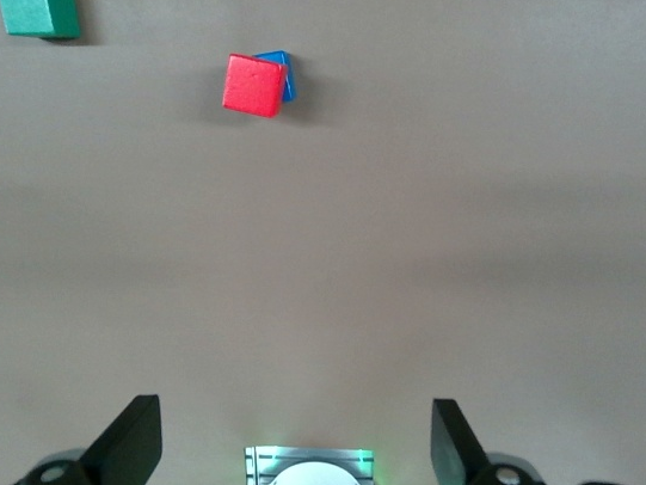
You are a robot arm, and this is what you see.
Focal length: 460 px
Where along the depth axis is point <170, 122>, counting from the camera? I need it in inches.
around 20.9 in
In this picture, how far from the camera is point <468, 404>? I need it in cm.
around 64.9 cm
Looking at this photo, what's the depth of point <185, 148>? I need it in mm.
around 540 mm
